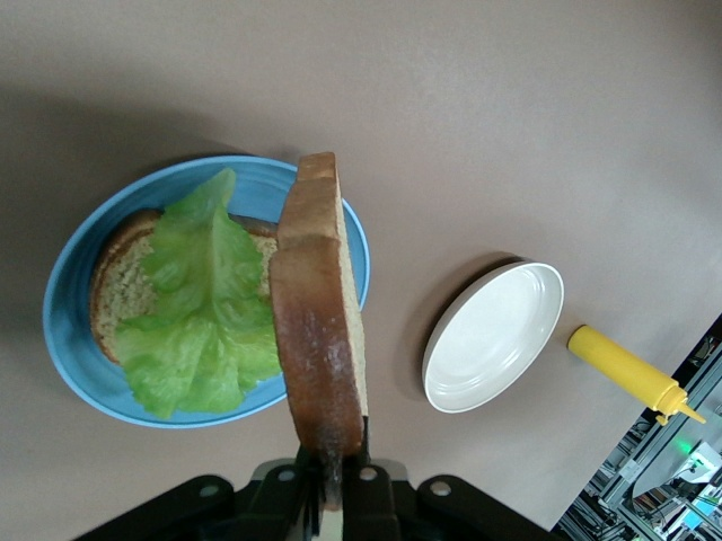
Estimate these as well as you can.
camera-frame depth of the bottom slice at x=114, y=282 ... 23.7 cm.
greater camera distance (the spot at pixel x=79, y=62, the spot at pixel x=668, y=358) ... The spot at pixel x=668, y=358.
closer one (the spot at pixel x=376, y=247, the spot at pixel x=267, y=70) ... The spot at pixel x=267, y=70.
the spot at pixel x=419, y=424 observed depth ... 53.6 cm.
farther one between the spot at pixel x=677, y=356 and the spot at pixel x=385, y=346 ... The spot at pixel x=677, y=356.
